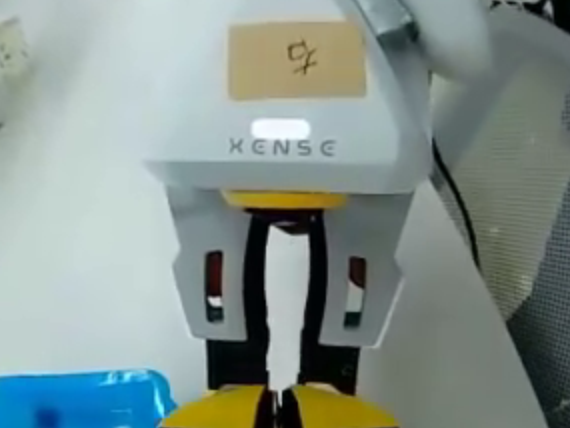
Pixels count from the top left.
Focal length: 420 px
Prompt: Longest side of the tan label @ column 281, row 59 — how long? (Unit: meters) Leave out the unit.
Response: 0.026

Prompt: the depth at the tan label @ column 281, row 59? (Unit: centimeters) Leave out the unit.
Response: 7.8

